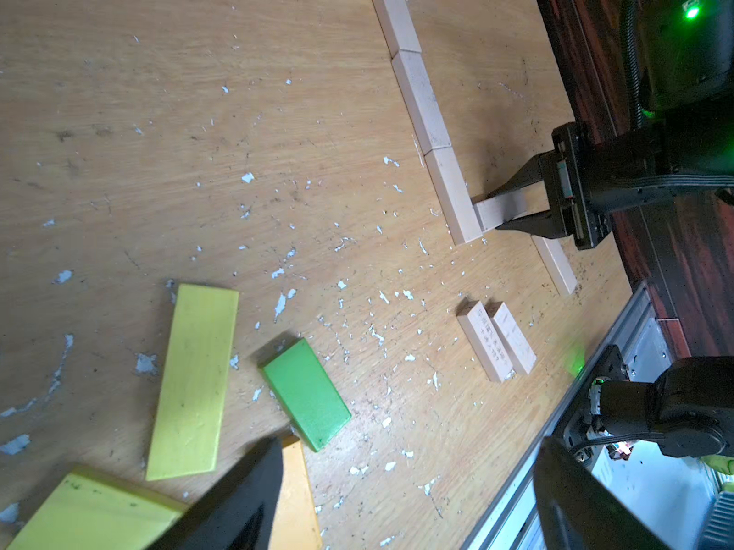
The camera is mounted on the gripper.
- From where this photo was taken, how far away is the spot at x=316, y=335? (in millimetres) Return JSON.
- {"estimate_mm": 220}
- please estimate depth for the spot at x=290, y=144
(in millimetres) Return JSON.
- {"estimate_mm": 234}
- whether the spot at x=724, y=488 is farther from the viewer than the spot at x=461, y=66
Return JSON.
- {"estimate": true}
